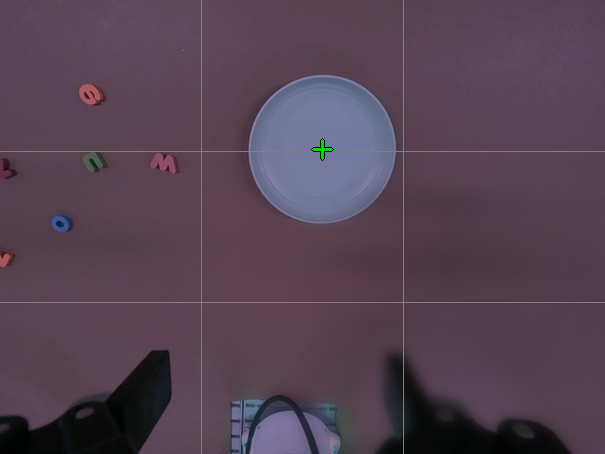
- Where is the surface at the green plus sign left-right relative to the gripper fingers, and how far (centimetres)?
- 3.9 centimeters right
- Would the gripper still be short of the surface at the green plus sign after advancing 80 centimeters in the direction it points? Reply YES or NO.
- NO
